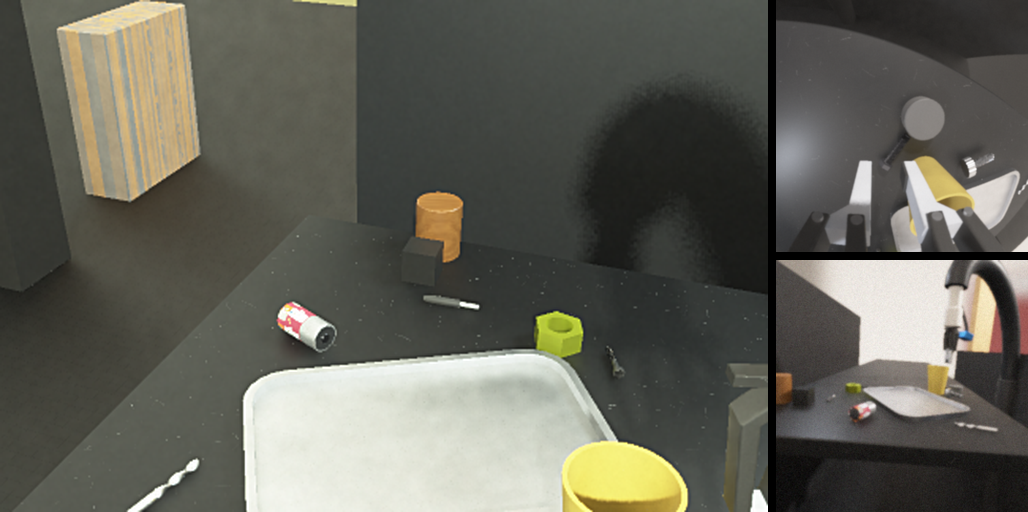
| camera-to-cylinder at [922, 118] distance | 17 cm |
| line length the tray at [985, 207] to the spot at [849, 24] | 97 cm |
| the bolt at [892, 155] range from camera | 19 cm |
| farthest of the tray at [985, 207] and the spot at [849, 24] | The spot at [849, 24] |
| more distant: the spot at [841, 41] or the spot at [990, 105] | The spot at [990, 105] |
| the spot at [948, 205] depth estimate | 17 cm |
| the spot at [957, 153] depth estimate | 22 cm |
